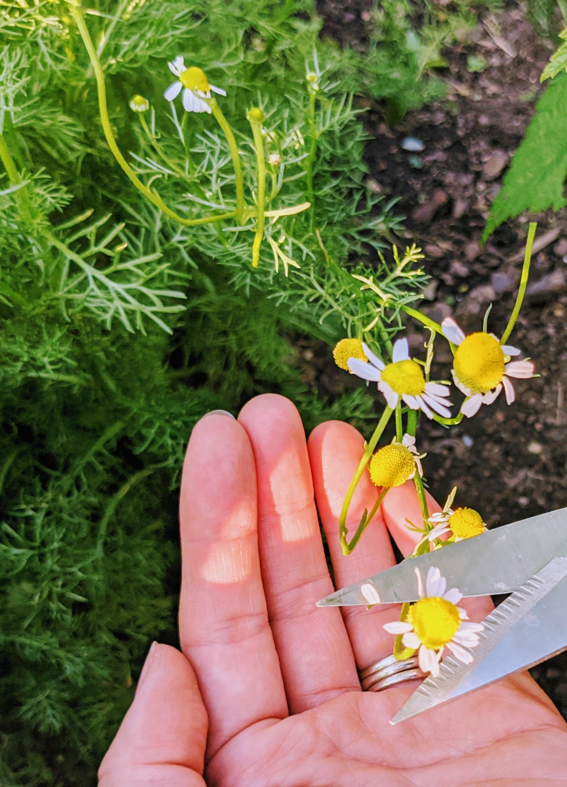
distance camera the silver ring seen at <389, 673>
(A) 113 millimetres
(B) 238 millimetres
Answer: B
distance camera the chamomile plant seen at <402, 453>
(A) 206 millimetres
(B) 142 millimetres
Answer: A
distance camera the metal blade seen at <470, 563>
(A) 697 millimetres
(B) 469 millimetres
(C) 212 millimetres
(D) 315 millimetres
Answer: C
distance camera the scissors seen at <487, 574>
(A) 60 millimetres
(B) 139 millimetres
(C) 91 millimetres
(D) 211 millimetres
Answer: D
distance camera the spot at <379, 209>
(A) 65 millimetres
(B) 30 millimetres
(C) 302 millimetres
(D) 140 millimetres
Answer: C
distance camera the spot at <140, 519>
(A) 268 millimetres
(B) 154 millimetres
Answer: A
